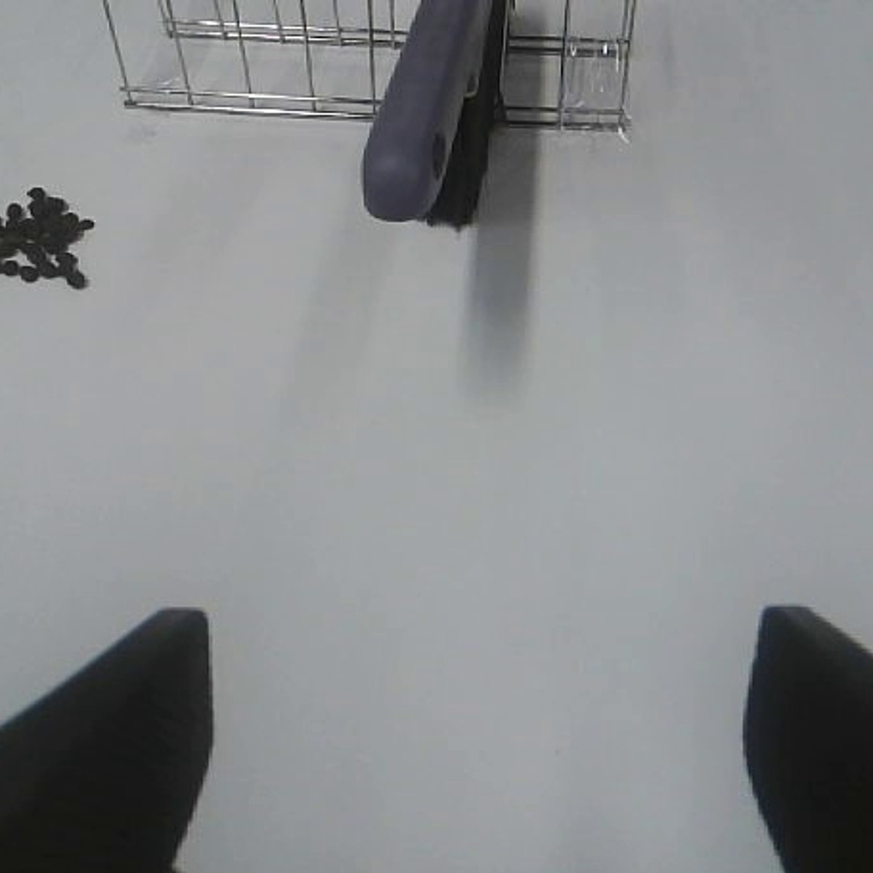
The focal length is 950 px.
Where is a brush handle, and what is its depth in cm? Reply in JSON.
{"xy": [408, 148], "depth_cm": 33.8}
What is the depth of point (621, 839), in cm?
32.0
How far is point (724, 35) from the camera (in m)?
0.64
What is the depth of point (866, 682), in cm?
9.7
